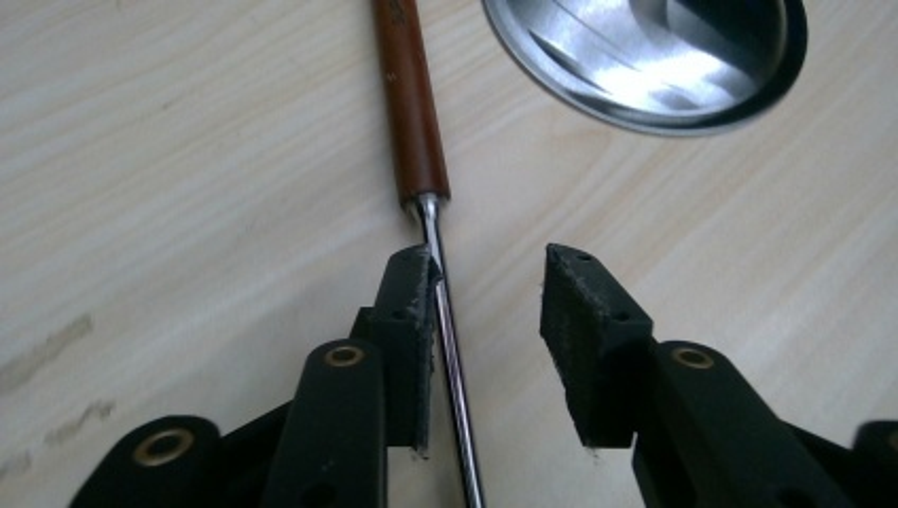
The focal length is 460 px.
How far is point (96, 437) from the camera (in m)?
0.131
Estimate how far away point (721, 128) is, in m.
0.184
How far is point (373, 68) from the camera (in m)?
0.179
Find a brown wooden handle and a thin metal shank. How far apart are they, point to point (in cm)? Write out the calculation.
Brown wooden handle: pixel (420, 164), depth ≈ 15.4 cm
Thin metal shank: pixel (424, 202), depth ≈ 15.4 cm
Difference across the image ≈ 1.3 cm
Depth difference = 15.4 - 15.4 = 0.0 cm
Distance = sqrt(difference across the image^2 + depth difference^2) = sqrt(1.3^2 + 0.0^2) = 1.3 cm
